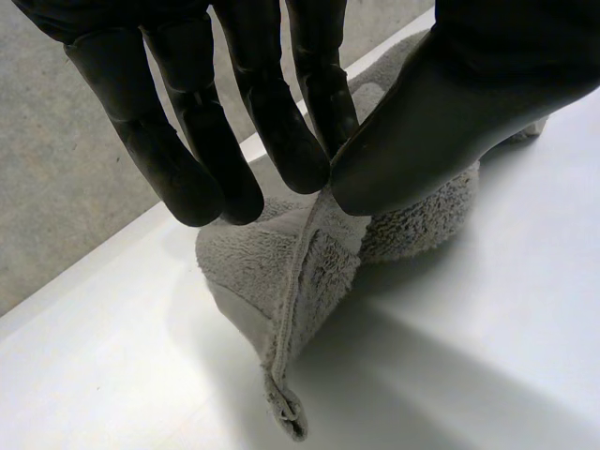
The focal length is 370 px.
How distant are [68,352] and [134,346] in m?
0.100

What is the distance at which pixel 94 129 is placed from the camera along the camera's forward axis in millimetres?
606

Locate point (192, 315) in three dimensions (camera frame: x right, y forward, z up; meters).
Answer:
(-0.079, 0.267, -0.064)

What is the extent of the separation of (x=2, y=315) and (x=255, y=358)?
601 millimetres

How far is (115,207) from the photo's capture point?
0.644 m

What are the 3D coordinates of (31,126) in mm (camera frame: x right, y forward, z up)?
(-417, 564, 158)

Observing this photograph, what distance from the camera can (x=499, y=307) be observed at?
14.9cm

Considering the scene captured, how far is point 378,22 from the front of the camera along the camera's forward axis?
0.846 metres

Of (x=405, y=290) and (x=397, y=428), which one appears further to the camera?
(x=405, y=290)

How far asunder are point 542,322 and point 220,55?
0.697 meters

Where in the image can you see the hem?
(294,271)

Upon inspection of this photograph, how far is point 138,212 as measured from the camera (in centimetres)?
66.1

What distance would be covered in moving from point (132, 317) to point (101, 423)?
11.1 cm

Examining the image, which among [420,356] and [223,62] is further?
[223,62]

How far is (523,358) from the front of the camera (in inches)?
5.09

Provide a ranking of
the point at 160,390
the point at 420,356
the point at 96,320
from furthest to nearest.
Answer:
the point at 96,320
the point at 160,390
the point at 420,356

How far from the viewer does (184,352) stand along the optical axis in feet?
0.766

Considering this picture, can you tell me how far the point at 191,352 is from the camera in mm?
231
